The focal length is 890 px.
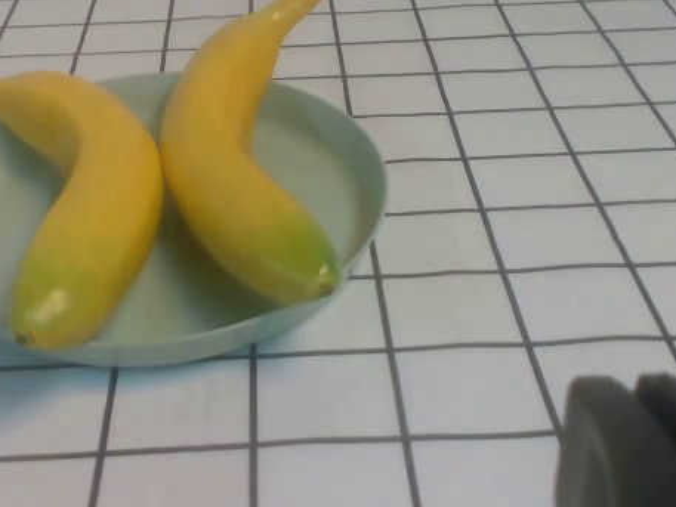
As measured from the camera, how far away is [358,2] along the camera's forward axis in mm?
545

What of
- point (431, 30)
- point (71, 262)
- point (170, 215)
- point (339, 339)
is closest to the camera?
point (71, 262)

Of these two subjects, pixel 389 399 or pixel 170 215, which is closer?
pixel 389 399

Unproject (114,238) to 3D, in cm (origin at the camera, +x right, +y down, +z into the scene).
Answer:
(-7.4, -0.5, 29.0)

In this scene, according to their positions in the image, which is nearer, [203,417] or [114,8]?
[203,417]

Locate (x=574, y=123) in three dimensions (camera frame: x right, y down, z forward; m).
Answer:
(0.114, -0.063, 0.441)

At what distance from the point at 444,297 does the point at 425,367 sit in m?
0.038

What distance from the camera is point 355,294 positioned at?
33.9 cm

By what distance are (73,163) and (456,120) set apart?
0.189m

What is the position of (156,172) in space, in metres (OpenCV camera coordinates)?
(-0.069, -0.031, 0.333)

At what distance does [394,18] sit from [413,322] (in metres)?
0.258

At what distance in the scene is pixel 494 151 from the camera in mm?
420

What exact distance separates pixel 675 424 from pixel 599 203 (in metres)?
0.302

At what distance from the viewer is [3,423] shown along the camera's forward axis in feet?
0.939

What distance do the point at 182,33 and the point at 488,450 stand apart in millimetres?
323

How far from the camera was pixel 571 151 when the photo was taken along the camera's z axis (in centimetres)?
42.2

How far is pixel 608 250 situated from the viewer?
14.34 inches

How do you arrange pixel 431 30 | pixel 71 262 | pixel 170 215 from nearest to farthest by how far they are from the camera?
1. pixel 71 262
2. pixel 170 215
3. pixel 431 30

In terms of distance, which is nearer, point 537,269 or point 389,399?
point 389,399

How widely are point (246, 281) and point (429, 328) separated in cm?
7.0

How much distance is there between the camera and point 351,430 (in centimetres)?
28.8

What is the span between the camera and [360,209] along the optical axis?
36.3 cm

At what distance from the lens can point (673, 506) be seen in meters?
0.079
